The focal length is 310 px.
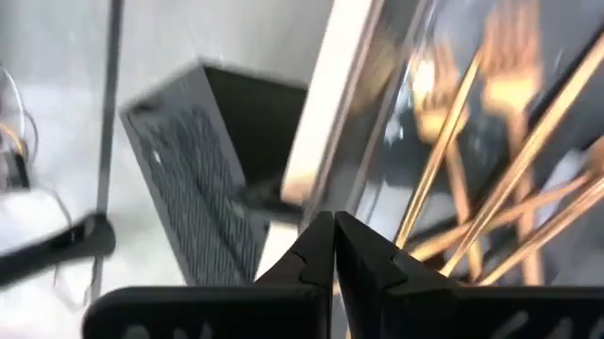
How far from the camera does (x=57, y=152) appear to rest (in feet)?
5.409

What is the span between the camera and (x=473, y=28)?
0.151 m

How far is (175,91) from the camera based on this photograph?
1.851ft

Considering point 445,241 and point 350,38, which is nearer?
point 350,38

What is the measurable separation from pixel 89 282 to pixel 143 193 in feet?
2.521

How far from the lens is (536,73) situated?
146 mm

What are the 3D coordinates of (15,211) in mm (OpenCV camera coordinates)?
(-1836, 247, 1918)

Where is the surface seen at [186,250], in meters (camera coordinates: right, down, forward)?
(-0.236, 0.156, 0.604)

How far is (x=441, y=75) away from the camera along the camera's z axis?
6.36 inches

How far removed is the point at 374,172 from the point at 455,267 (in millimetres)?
73

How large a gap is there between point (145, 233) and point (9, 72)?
3.944 ft

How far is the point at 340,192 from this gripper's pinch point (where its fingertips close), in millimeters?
81

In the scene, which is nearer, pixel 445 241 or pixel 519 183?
pixel 519 183

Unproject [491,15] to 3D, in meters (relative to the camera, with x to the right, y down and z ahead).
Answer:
(0.091, -0.077, 0.147)

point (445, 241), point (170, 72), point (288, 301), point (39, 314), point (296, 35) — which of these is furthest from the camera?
point (39, 314)

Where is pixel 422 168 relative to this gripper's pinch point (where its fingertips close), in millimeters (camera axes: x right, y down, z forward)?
(58, -22, 67)

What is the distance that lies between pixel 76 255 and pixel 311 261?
1803mm

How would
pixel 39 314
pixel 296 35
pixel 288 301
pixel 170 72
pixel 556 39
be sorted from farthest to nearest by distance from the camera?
pixel 39 314 > pixel 170 72 > pixel 296 35 > pixel 556 39 > pixel 288 301

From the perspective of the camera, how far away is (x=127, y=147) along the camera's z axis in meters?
1.434

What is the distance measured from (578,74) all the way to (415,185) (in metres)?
0.091

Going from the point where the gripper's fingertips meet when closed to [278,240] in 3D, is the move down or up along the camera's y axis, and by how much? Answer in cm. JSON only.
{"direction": "down", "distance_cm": 2.4}

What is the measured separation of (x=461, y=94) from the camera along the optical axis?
6.29 inches

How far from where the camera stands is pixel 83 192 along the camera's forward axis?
5.347 ft

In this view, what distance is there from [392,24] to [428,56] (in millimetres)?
26

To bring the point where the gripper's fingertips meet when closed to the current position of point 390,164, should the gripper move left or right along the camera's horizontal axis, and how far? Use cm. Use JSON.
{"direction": "right", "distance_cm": 4.1}

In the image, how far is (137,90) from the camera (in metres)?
1.347
